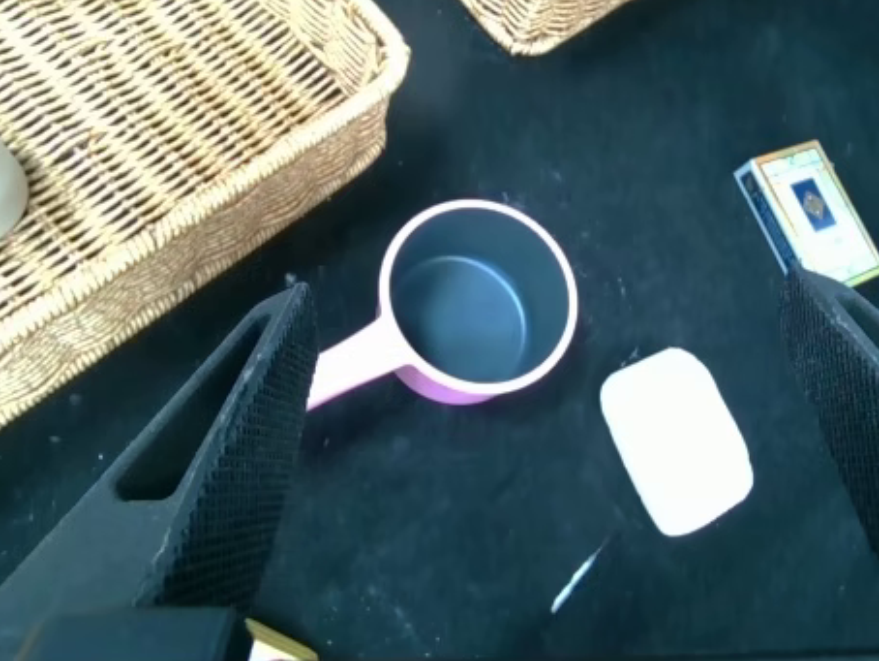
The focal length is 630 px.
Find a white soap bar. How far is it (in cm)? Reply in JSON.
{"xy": [666, 413], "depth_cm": 31.4}
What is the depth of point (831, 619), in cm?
32.6
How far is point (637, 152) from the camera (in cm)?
37.9
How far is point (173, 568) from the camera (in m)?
0.06
